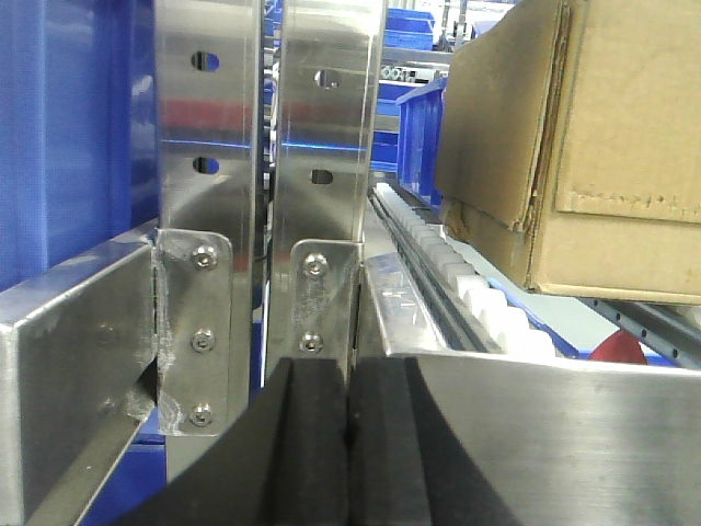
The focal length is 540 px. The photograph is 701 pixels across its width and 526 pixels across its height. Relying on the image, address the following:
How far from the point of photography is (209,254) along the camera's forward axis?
271mm

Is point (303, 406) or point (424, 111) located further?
point (424, 111)

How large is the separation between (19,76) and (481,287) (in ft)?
1.106

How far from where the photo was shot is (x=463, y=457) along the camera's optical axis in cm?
7.6

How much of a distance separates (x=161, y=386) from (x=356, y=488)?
257mm

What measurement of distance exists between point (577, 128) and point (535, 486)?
9.11 inches

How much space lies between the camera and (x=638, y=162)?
307 millimetres

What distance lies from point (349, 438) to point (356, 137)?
7.63 inches

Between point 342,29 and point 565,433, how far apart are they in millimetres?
194

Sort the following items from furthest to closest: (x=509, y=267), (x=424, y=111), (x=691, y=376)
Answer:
(x=424, y=111) → (x=509, y=267) → (x=691, y=376)

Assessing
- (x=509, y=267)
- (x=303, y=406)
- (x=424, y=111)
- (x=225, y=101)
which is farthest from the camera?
(x=424, y=111)

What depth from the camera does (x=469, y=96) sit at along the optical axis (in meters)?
0.519

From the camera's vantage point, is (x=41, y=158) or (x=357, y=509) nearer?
(x=357, y=509)

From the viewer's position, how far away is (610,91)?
0.299m

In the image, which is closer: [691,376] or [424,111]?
[691,376]

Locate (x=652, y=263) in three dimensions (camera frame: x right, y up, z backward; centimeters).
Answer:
(19.1, -1.5, -32.9)

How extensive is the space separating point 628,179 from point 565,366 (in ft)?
0.743

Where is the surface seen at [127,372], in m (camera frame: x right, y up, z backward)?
(-0.101, -0.064, -0.261)

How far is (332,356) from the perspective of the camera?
291mm

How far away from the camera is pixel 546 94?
1.045 feet

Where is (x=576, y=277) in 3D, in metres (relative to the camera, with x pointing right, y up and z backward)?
(0.144, -0.023, -0.326)

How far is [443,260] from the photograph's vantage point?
1.706 feet

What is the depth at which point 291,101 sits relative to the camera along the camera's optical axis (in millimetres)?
262
